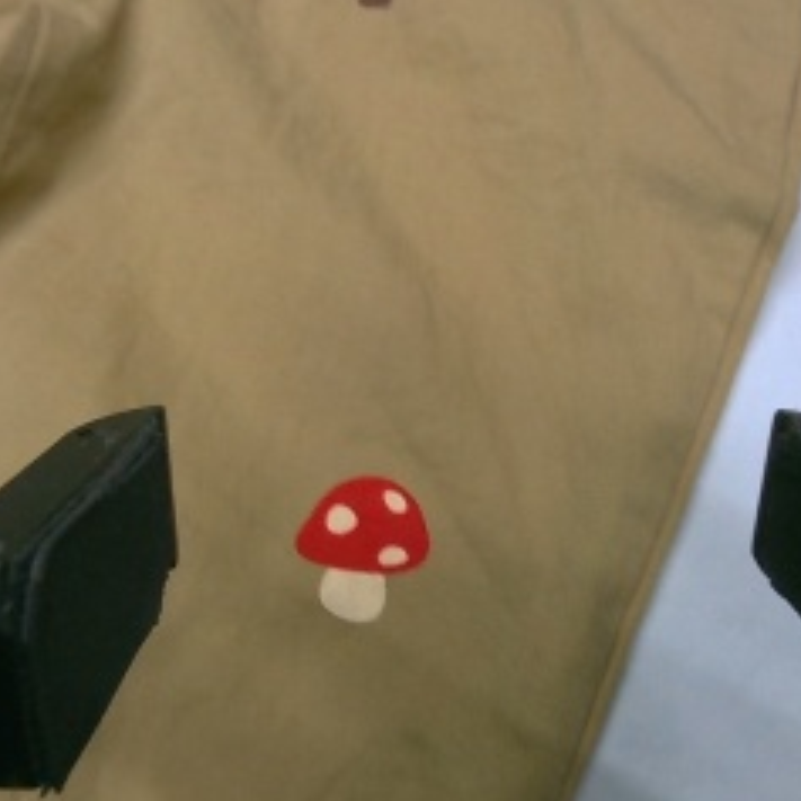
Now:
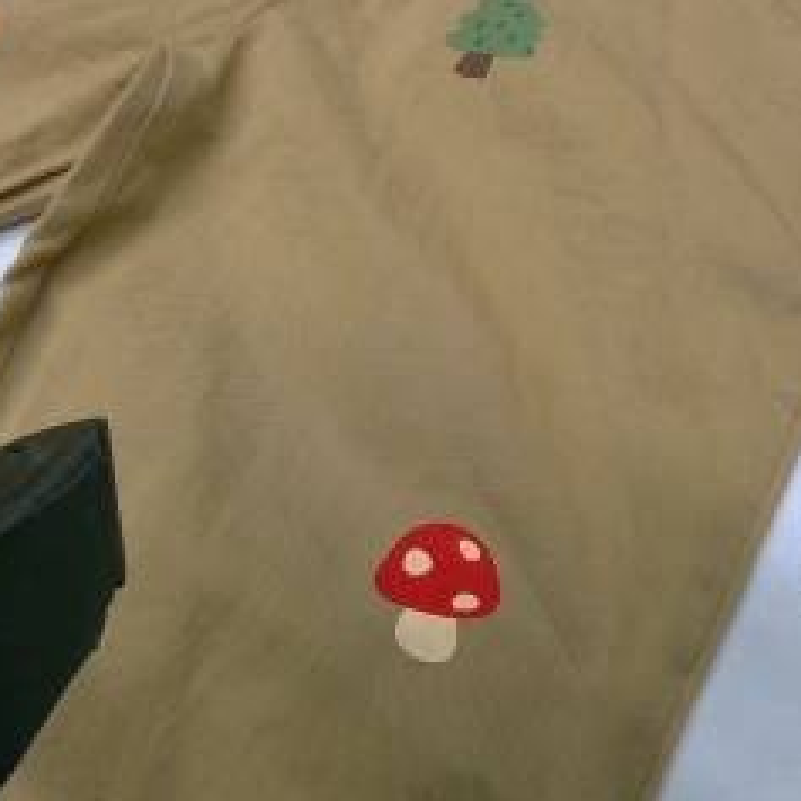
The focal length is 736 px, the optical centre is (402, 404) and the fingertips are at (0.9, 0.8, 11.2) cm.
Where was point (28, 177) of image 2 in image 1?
out of view
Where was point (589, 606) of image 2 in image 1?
[522, 547]
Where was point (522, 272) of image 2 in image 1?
[437, 206]
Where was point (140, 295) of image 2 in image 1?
[39, 272]
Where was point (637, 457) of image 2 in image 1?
[565, 388]
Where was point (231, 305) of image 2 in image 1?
[136, 273]
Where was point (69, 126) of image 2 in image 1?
out of view
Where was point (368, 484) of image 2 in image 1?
[287, 444]
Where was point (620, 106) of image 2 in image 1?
[532, 20]
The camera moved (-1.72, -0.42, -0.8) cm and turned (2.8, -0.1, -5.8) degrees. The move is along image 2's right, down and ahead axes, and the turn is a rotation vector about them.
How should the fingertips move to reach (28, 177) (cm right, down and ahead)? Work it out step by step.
Match in image 1: out of view, so can't triangulate
Depth ~ 19.4 cm
Right of the camera = (x - centre x) * depth / focal length = (28 - 402) * 19.4 / 736 = -9.9 cm
Down from the camera = (y - centre y) * depth / focal length = (177 - 404) * 19.4 / 736 = -6.0 cm
Offset = (right, down, depth) - fingertips = (-9.9, -6.0, 19.4) - (0.9, 0.8, 11.2) = (-10.8, -6.8, 8.2) cm
Would the fingertips close on that exact spot? no
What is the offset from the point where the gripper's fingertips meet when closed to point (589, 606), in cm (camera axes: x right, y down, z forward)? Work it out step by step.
Match in image 1: (522, 547)
Lens distortion: small
Corrected for the turn = (522, 547) rotated by (-2.8, 0.1, 5.8) degrees = (508, 596)
Parallax in x = 508 - 589 = -81 px
Pixels from centre = 508 - 402 = 106 px
Depth = (focal length * move right - pixels from centre * move ahead) / parallax = (736 * (-1.72) - 106 * (-0.8)) / (-81) = (-1265.92 - (-84.8)) / (-81) = -1181.12 / (-81) = 14.6 cm
Right of the camera = (x - centre x) * depth / focal length = (589 - 402) * 14.6 / 736 = 3.7 cm
Down from the camera = (y - centre y) * depth / focal length = (606 - 404) * 14.6 / 736 = 4.0 cm
Offset = (right, down, depth) - fingertips = (3.7, 4.0, 14.6) - (0.9, 0.8, 11.2) = (2.8, 3.2, 3.4) cm
Would the fingertips close on that exact spot? no
